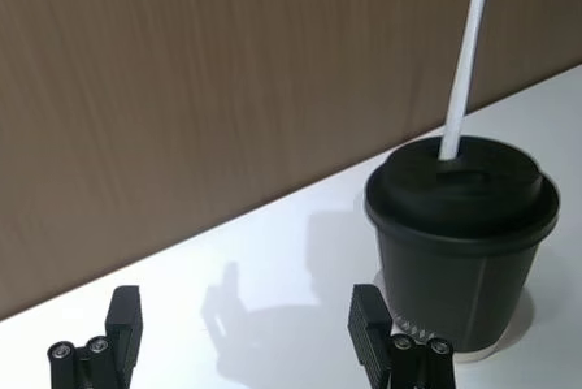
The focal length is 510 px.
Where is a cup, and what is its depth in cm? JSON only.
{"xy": [460, 223], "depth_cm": 20.5}
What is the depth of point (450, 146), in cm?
23.1
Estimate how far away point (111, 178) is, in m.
0.349
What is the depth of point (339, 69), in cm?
42.1
